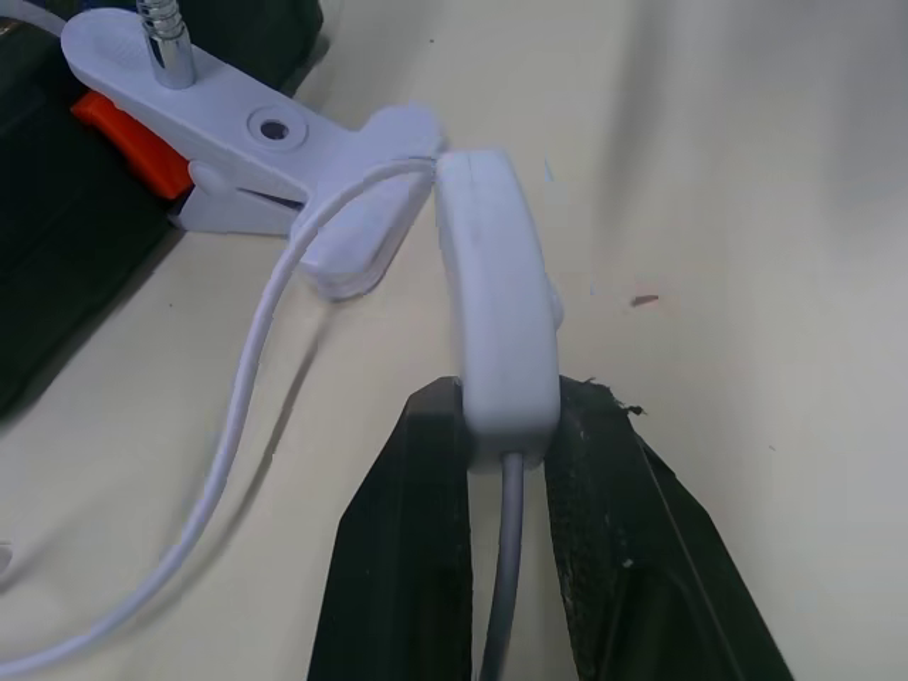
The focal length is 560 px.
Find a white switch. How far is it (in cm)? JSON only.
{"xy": [493, 298], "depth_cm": 8.3}
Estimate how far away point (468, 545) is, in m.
0.064
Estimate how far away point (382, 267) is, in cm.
16.4
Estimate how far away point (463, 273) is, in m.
0.085
